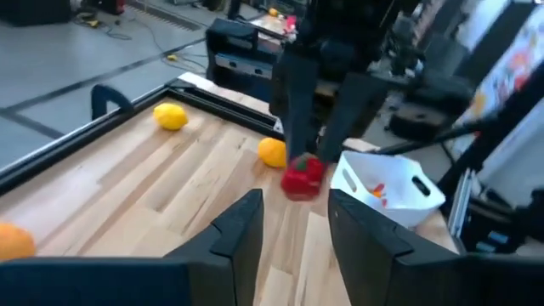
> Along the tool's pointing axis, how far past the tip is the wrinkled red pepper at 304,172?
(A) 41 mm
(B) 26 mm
(A) 41 mm
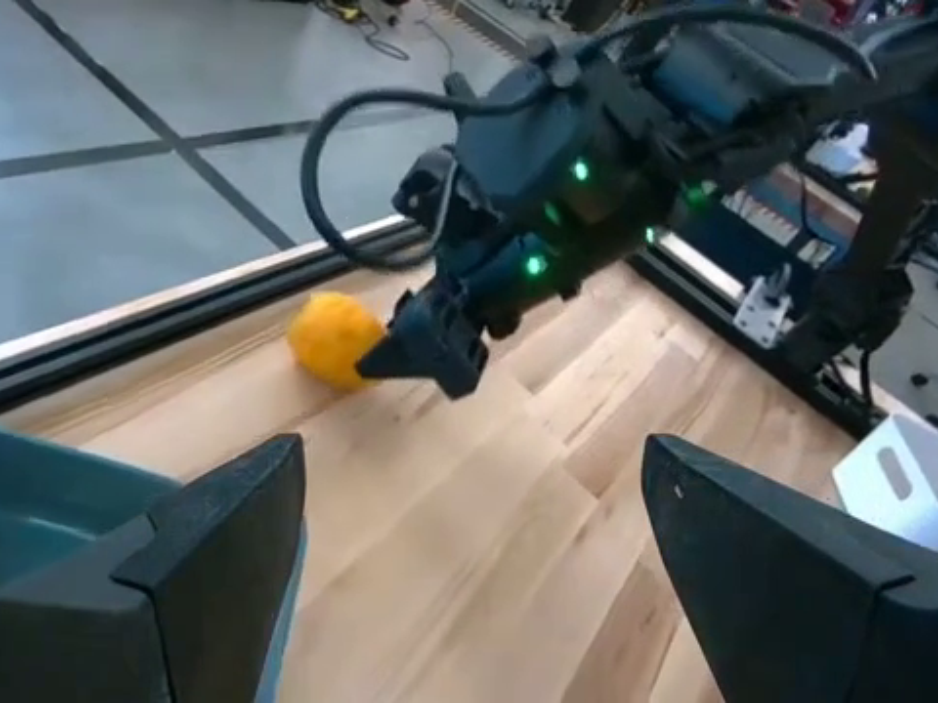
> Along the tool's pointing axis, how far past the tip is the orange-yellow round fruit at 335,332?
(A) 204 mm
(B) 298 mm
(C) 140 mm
(B) 298 mm
